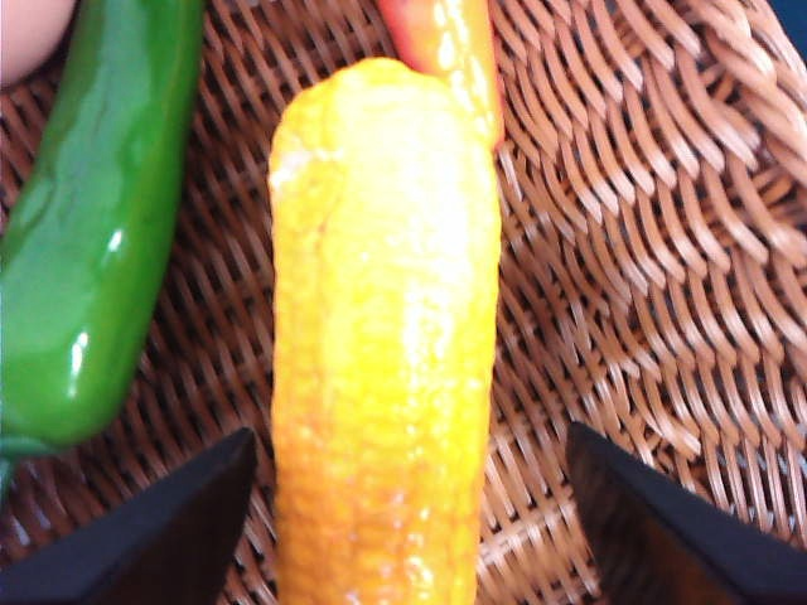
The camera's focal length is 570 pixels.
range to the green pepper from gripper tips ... 0.079 meters.
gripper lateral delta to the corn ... Left 0.006 meters.
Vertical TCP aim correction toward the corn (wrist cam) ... Up.
